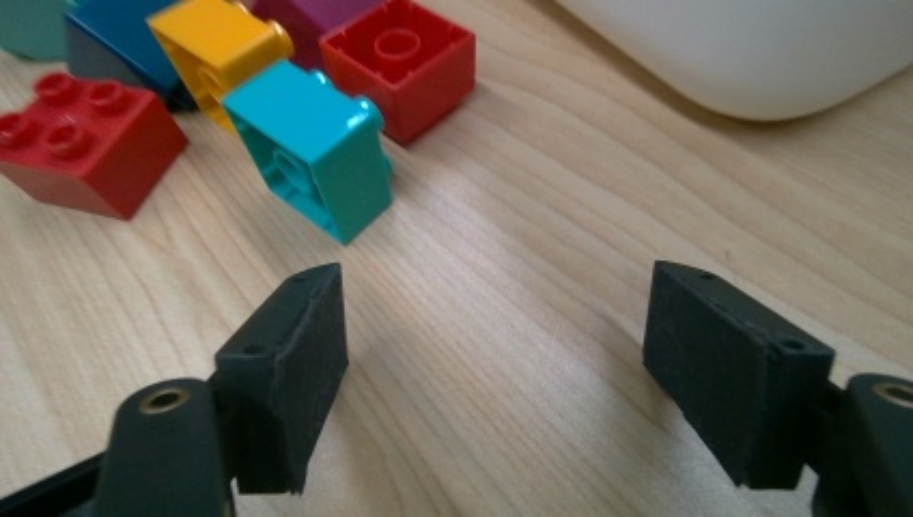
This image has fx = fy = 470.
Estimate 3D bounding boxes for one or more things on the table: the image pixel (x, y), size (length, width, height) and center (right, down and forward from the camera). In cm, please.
blue toy block: [317, 147]; [3.2, 2.1, 3.1]; [-3.4, -2.4, 11.6] cm

